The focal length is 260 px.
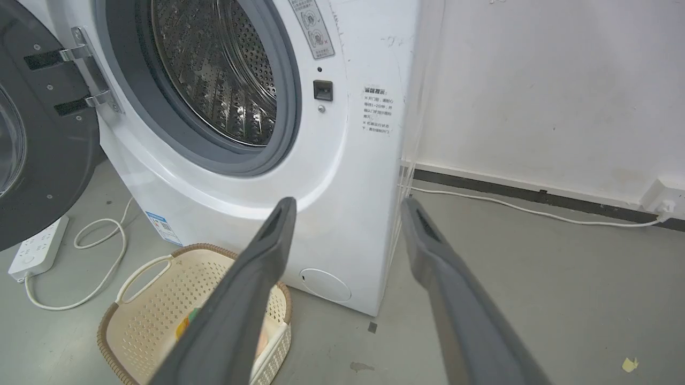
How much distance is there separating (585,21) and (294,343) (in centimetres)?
92.0

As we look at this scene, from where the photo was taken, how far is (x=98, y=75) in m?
0.417

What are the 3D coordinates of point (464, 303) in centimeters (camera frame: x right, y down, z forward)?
(3.2, 2.9, 6.7)

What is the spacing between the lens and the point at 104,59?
39.8 centimetres

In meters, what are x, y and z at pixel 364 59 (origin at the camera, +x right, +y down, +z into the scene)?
(0.022, -0.122, 0.242)

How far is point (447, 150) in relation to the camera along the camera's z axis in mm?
823

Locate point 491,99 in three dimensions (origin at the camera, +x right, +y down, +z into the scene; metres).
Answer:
(0.400, -0.243, 0.690)

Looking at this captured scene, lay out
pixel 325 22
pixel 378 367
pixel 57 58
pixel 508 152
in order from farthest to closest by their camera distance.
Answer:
pixel 508 152, pixel 378 367, pixel 57 58, pixel 325 22

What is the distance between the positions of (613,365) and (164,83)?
1.019m

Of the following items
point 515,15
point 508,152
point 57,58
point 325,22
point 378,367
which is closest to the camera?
point 325,22

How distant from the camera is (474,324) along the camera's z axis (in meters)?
0.062

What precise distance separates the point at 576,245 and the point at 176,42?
1065mm

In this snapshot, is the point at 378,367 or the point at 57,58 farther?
the point at 378,367

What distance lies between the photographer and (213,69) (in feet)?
1.824

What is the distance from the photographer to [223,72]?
57.2 cm

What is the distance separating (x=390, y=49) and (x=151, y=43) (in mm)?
444

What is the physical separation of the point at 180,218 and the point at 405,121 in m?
0.554

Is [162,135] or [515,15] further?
[515,15]

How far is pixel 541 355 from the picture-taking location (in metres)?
0.502

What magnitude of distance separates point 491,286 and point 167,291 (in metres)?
0.723

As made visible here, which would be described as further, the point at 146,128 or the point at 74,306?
the point at 74,306

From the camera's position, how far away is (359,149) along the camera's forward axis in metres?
0.302

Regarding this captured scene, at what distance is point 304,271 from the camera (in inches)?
20.66
